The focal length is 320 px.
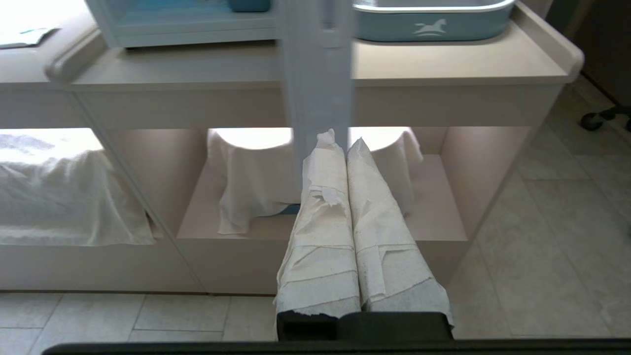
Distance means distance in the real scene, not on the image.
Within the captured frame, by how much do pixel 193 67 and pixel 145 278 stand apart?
0.854 metres

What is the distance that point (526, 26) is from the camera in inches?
23.80

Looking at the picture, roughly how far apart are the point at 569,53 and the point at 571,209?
1.189 m

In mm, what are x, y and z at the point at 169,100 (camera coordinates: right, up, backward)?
(-254, 134, -555)

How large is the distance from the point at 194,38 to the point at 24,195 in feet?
2.471

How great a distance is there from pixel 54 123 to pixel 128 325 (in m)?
0.839

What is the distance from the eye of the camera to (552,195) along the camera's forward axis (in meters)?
1.444

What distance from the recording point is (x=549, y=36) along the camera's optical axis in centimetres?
55.0

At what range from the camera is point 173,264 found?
3.327ft

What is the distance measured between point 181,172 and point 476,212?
0.821m

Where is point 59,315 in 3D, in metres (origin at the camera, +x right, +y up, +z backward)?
(-0.945, -0.507, -1.172)

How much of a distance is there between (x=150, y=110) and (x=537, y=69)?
66.2cm

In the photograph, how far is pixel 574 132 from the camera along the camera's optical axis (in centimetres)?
169.2

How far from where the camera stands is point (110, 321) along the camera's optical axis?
3.780ft

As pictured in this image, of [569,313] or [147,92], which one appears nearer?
[147,92]

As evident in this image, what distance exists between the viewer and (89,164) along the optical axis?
84.8 centimetres

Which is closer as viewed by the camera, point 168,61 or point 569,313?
point 168,61

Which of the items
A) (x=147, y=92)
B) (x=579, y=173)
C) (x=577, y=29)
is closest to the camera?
(x=147, y=92)

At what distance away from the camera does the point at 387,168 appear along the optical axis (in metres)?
0.792

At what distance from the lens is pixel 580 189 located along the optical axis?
1.459 meters

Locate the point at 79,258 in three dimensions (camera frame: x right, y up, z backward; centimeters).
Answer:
(-74.3, -25.1, -99.7)

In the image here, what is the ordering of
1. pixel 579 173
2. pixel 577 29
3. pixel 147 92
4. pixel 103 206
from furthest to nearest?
pixel 577 29 → pixel 579 173 → pixel 103 206 → pixel 147 92
